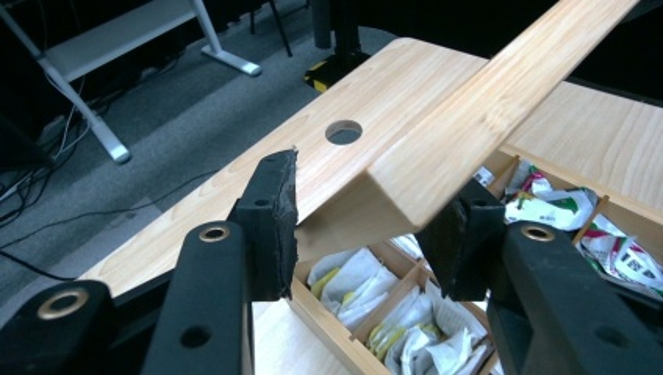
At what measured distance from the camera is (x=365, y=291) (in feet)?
0.87

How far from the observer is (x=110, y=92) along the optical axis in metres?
1.86

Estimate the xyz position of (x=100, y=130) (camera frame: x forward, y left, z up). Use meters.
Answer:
(1.620, 1.109, 0.276)

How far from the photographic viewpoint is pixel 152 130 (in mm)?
1635

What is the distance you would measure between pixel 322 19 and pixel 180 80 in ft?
3.06

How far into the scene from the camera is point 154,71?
1.99 m

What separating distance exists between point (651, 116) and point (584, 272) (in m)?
0.49

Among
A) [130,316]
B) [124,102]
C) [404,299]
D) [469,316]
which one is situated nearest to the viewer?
[130,316]

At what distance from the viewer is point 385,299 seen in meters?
0.24

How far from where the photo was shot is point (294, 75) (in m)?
1.77

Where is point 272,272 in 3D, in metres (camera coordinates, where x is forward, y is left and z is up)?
(0.086, 0.015, -0.021)

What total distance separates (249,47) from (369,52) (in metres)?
0.77

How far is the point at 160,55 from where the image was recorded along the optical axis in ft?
6.62

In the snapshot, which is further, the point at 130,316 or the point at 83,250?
the point at 83,250

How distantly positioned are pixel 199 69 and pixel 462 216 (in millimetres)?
2144

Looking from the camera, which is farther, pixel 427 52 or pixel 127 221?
pixel 127 221

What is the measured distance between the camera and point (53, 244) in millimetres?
1259

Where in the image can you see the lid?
[485,100]
